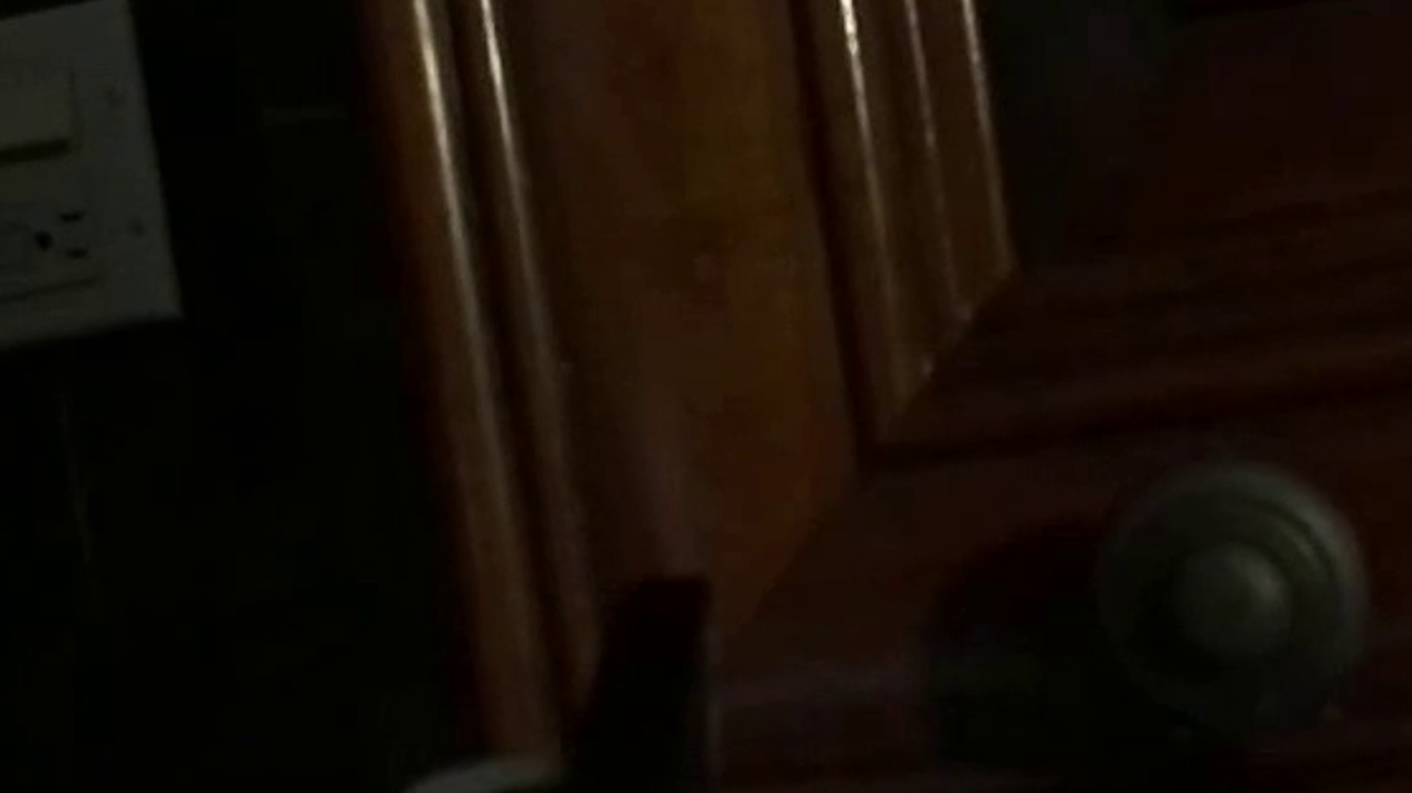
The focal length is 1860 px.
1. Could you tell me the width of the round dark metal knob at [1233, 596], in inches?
Approximately 1.0 inches
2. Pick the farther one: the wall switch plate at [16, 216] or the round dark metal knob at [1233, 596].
The wall switch plate
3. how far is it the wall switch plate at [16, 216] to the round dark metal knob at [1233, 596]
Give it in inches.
Approximately 22.9 inches
